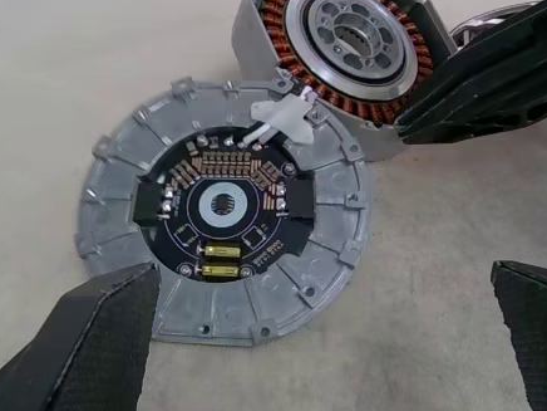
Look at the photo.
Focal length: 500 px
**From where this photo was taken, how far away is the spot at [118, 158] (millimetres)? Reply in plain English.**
In camera coordinates, the spot at [118, 158] has a depth of 143 millimetres.

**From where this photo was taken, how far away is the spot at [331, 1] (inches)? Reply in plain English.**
The estimated depth of the spot at [331, 1] from the camera is 7.1 inches.

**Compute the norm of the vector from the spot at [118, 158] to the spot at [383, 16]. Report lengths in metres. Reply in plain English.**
In the real scene, the spot at [118, 158] and the spot at [383, 16] are separated by 0.111 metres, point to point.

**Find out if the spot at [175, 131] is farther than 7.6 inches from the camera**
no

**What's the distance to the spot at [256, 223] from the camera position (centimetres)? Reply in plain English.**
From where the picture was taken, the spot at [256, 223] is about 14.0 centimetres away.

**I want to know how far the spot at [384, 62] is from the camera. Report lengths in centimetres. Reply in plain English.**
The distance between the lens and the spot at [384, 62] is 17.8 centimetres.

